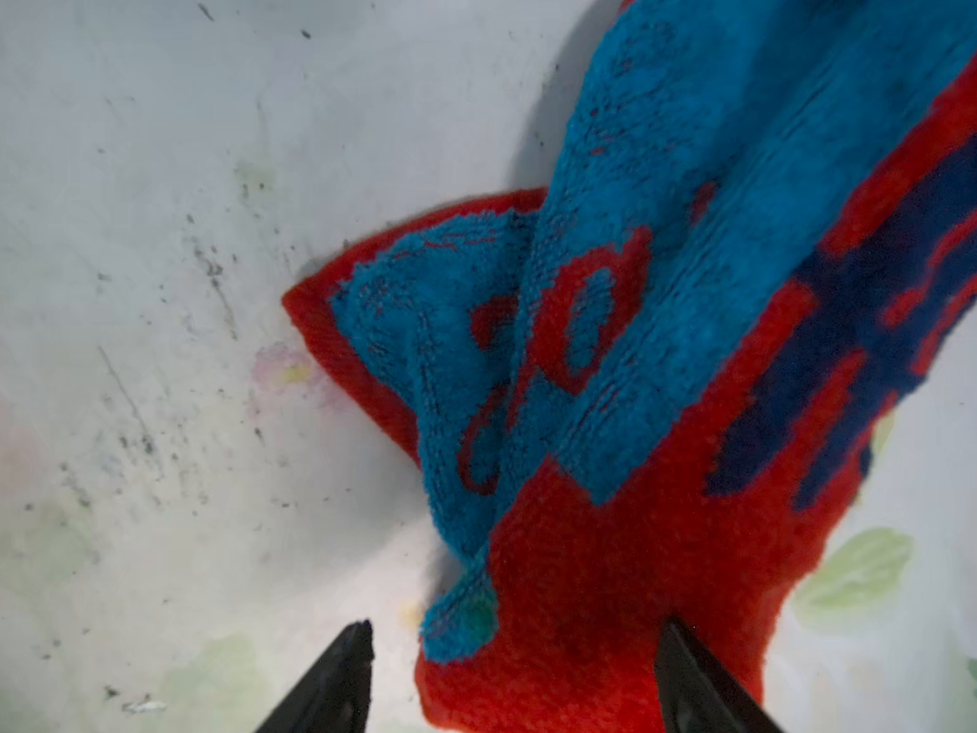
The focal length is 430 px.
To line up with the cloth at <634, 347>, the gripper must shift right.
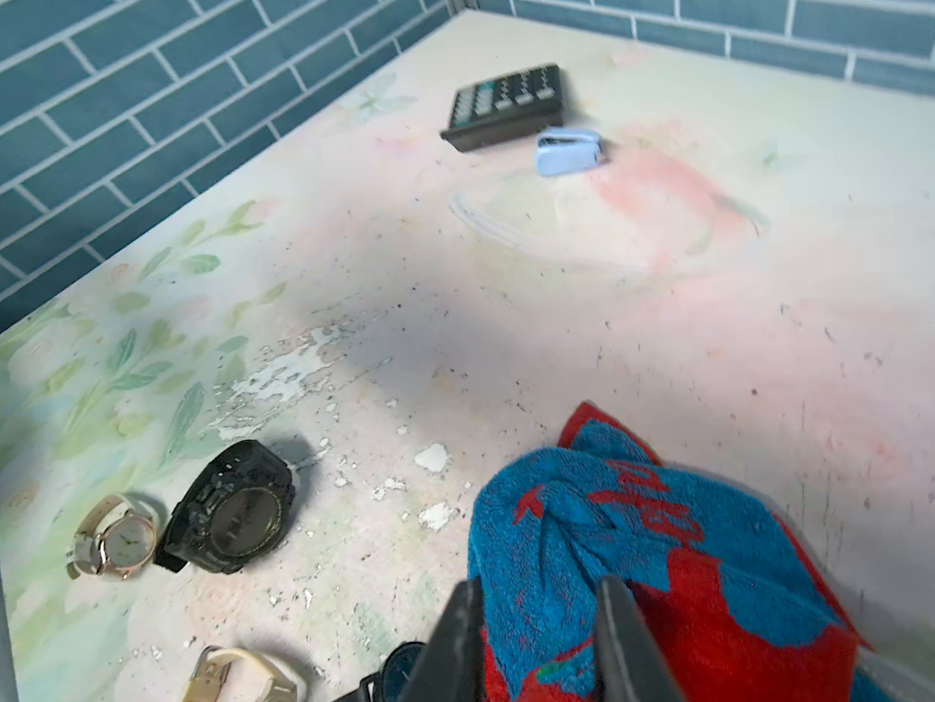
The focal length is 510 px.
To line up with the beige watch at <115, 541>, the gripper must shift left.
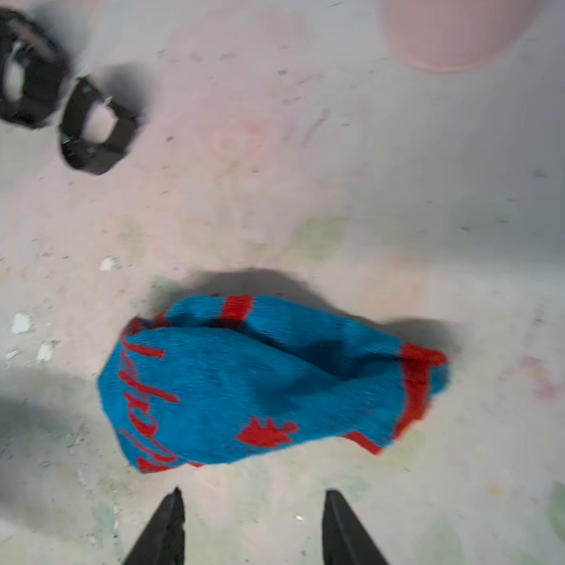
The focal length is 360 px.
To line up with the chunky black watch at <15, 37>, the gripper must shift left.
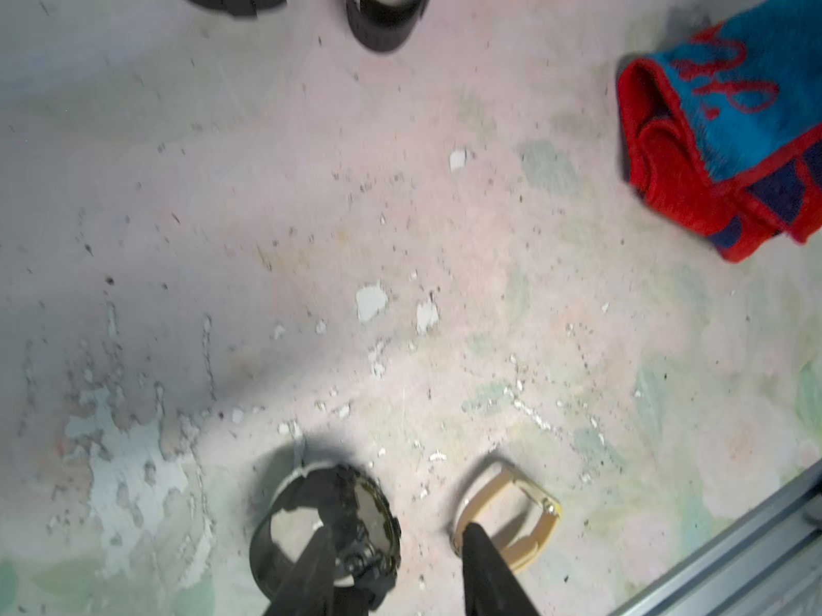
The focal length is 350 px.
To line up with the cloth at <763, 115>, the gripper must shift right.
